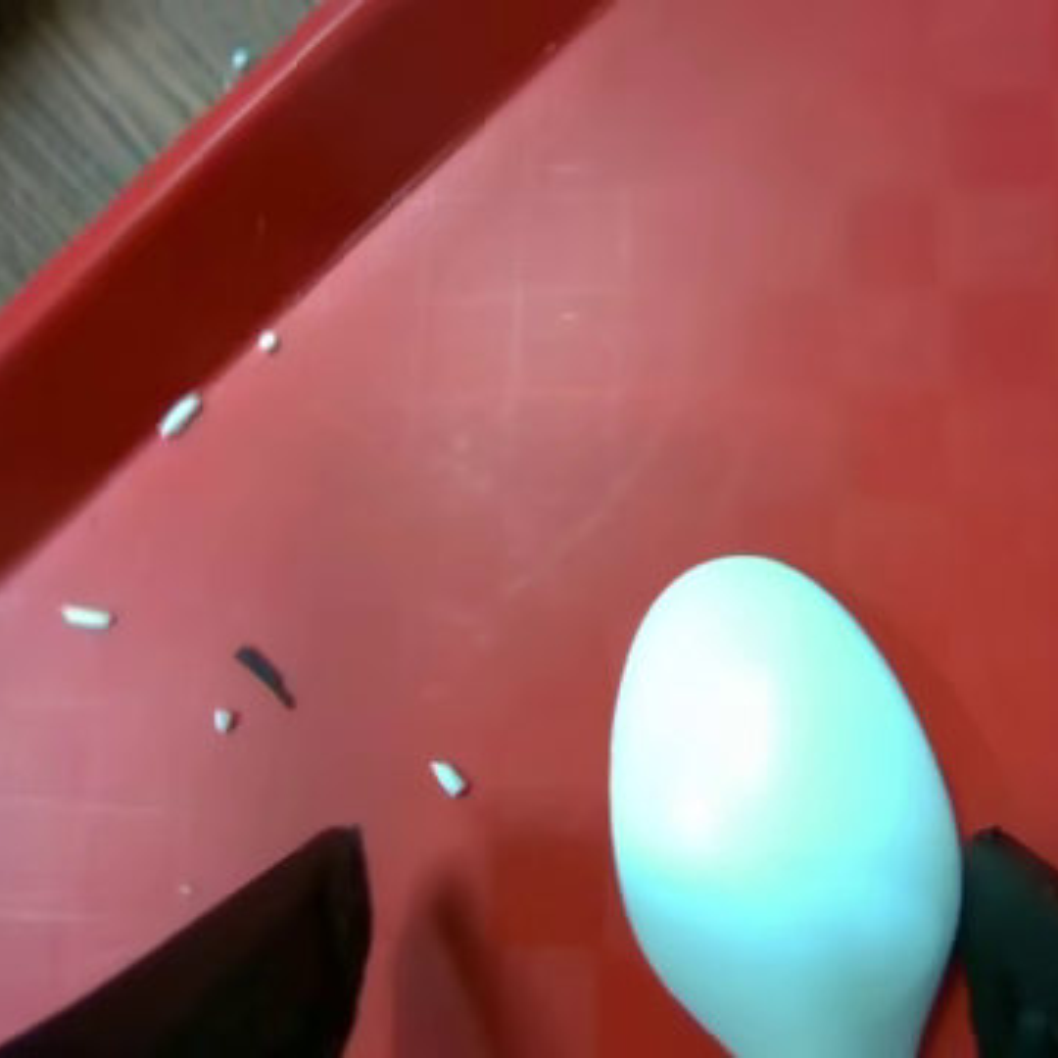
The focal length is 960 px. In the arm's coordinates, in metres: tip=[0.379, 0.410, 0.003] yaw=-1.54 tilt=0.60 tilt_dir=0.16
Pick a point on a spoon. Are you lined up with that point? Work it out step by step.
Spoon: pixel (786, 794)
Going straight down, the gripper lands at: (662, 875)
Gap right in the picture ≈ 0.012 m
Gap up in the picture ≈ 0.008 m
Picture right, in the arm's axes = (cos(yaw), sin(yaw)) = (cos(-1.54), sin(-1.54)) = (0.031, -1.000)
Picture up, in the arm's axes = (-sin(yaw), cos(yaw)) = (1.000, 0.031)
Move = gap right × picture right + gap up × picture up = 0.012 × (0.031, -1.000) + 0.008 × (1.000, 0.031) = (0.008, -0.012) m
New position = tip + move = (0.379, 0.410) + (0.008, -0.012) = (0.387, 0.398) m
Length of the move = √(0.008² + (-0.012)²) = 0.014 m
Lined up (within 0.02 m)? 0.014 < 0.02, so yes
